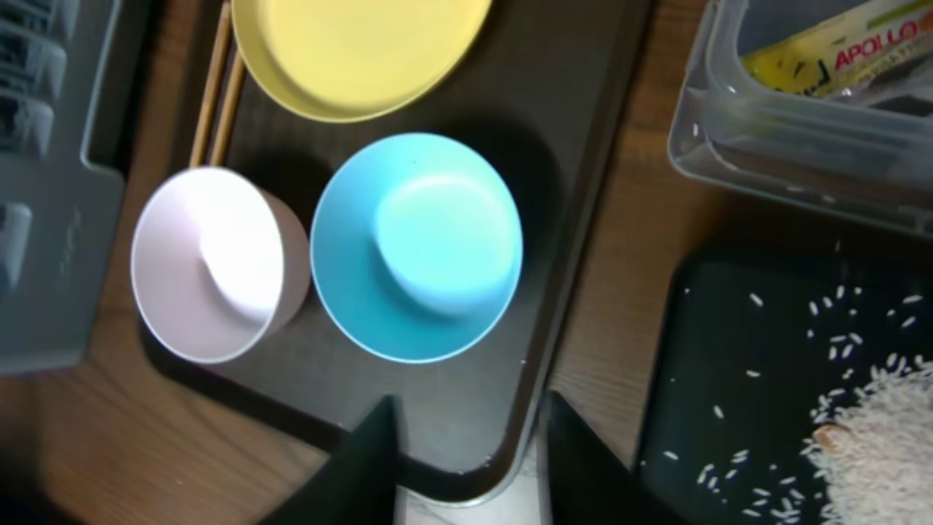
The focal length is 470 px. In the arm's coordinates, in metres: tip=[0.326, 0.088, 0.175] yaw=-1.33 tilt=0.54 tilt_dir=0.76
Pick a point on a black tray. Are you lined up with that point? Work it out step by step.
Black tray: pixel (526, 102)
Spot straight below the gripper: (555, 333)
Gap right in the picture ≈ -0.016 m
Gap up in the picture ≈ 0.134 m
Picture right, in the arm's axes = (cos(yaw), sin(yaw)) = (cos(-1.33), sin(-1.33)) = (0.238, -0.971)
Picture up, in the arm's axes = (-sin(yaw), cos(yaw)) = (0.971, 0.238)
Move = gap right × picture right + gap up × picture up = -0.016 × (0.238, -0.971) + 0.134 × (0.971, 0.238) = (0.126, 0.047) m
Goal = tip + move = (0.326, 0.088) + (0.126, 0.047) = (0.452, 0.135) m
Length of the move = √(0.126² + 0.047²) = 0.134 m
Lined up (within 0.02 m)? 0.134 ≥ 0.02, so no
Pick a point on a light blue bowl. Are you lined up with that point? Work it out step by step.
Light blue bowl: pixel (416, 226)
Spot straight below the gripper: (555, 333)
Gap right in the picture ≈ -0.084 m
Gap up in the picture ≈ 0.063 m
Picture right, in the arm's axes = (cos(yaw), sin(yaw)) = (cos(-1.33), sin(-1.33)) = (0.238, -0.971)
Picture up, in the arm's axes = (-sin(yaw), cos(yaw)) = (0.971, 0.238)
Move = gap right × picture right + gap up × picture up = -0.084 × (0.238, -0.971) + 0.063 × (0.971, 0.238) = (0.041, 0.097) m
Goal = tip + move = (0.326, 0.088) + (0.041, 0.097) = (0.367, 0.185) m
Length of the move = √(0.041² + 0.097²) = 0.105 m
Lined up (within 0.02 m)? 0.105 ≥ 0.02, so no
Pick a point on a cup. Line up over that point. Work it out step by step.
Cup: pixel (219, 257)
Spot straight below the gripper: (555, 333)
Gap right in the picture ≈ -0.238 m
Gap up in the picture ≈ 0.045 m
Picture right, in the arm's axes = (cos(yaw), sin(yaw)) = (cos(-1.33), sin(-1.33)) = (0.238, -0.971)
Picture up, in the arm's axes = (-sin(yaw), cos(yaw)) = (0.971, 0.238)
Move = gap right × picture right + gap up × picture up = -0.238 × (0.238, -0.971) + 0.045 × (0.971, 0.238) = (-0.013, 0.242) m
Goal = tip + move = (0.326, 0.088) + (-0.013, 0.242) = (0.313, 0.330) m
Length of the move = √((-0.013)² + 0.242²) = 0.242 m
Lined up already (within 0.02 m)? 0.242 ≥ 0.02, so no
